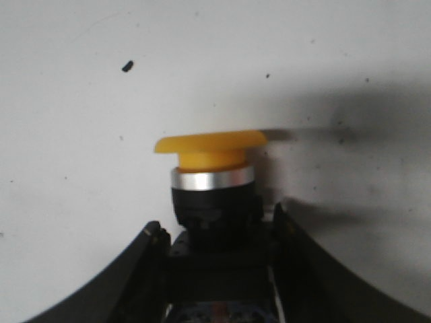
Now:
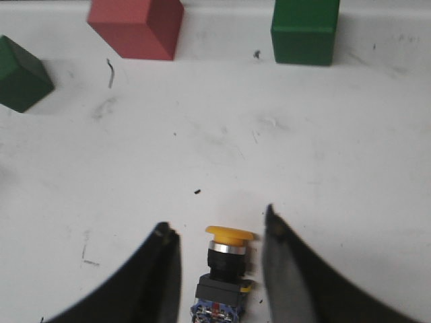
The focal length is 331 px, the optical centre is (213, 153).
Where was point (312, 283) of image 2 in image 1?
on the gripper
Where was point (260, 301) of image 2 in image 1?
hidden
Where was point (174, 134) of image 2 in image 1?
out of view
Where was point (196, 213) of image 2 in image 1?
[137, 111]
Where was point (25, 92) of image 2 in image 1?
out of view
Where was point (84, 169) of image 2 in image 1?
out of view
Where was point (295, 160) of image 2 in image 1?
out of view
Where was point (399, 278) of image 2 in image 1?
out of view
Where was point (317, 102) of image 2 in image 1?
out of view
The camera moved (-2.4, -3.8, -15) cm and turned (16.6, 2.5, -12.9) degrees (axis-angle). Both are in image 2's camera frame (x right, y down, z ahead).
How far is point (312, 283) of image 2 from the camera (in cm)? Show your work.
In image 1: it moves with the camera, so can't triangulate
Depth by eye ≈ 8.2 cm
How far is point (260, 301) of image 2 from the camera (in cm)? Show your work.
In image 1: hidden, so can't triangulate
Depth by eye ≈ 26.7 cm
